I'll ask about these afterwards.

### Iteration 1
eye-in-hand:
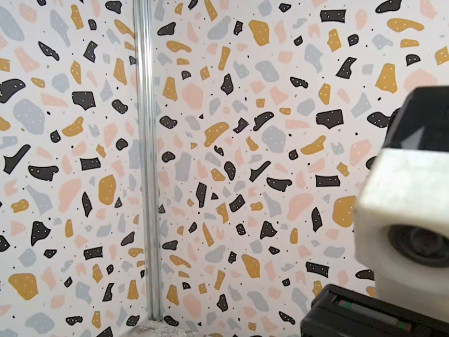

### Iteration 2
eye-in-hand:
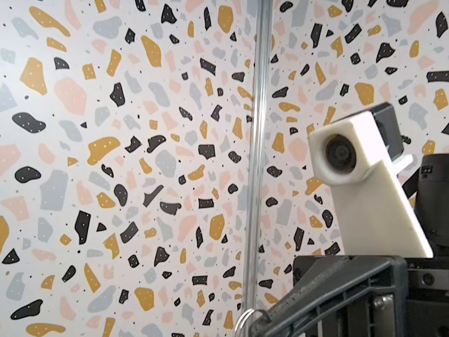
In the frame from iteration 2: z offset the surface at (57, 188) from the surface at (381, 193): 47 cm
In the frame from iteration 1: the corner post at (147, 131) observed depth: 92 cm
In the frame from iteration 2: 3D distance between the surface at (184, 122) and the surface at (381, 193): 70 cm
